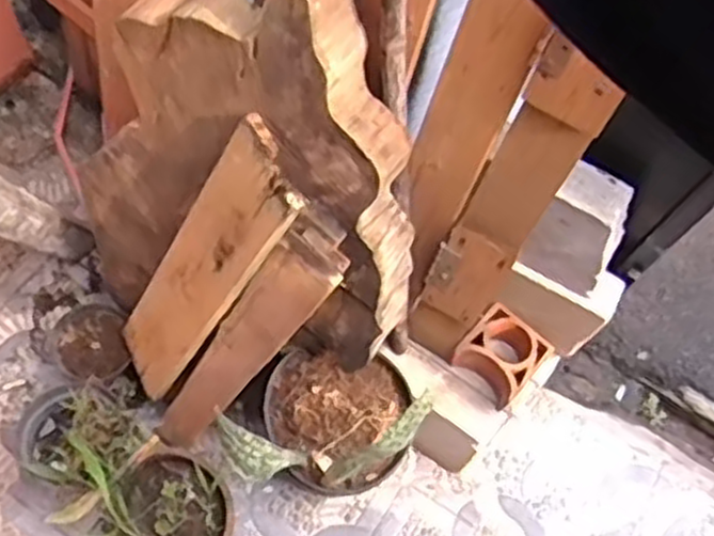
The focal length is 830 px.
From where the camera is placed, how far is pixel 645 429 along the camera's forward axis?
1636 mm

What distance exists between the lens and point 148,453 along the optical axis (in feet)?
4.39

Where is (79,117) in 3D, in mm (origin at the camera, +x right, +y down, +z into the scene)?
(-583, -315, 1755)

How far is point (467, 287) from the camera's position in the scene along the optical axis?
1207 millimetres

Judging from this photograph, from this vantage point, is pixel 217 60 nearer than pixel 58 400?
Yes

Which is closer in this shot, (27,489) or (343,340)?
(343,340)

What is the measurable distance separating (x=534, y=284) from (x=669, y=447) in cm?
60.8

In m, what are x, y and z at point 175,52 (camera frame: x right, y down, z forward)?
(-0.223, -0.265, 1.028)

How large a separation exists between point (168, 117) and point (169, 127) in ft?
0.06

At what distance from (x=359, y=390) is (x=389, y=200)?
1.202 ft

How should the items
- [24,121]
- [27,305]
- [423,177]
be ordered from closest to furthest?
[423,177], [27,305], [24,121]

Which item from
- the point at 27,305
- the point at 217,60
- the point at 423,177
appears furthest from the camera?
the point at 27,305

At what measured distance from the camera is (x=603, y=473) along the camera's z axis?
1562 mm

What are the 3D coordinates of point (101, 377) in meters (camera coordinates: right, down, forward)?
(-0.431, 0.185, 1.409)

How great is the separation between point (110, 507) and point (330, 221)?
61.7 cm

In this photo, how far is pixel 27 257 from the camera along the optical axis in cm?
159.9

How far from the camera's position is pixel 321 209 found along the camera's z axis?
1.06 meters

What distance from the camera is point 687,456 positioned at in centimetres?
163.3

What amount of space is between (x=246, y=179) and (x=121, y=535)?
640mm

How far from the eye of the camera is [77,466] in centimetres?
132.4

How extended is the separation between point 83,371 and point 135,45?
0.63m

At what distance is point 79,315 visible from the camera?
4.858ft

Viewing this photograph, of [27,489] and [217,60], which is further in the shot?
[27,489]
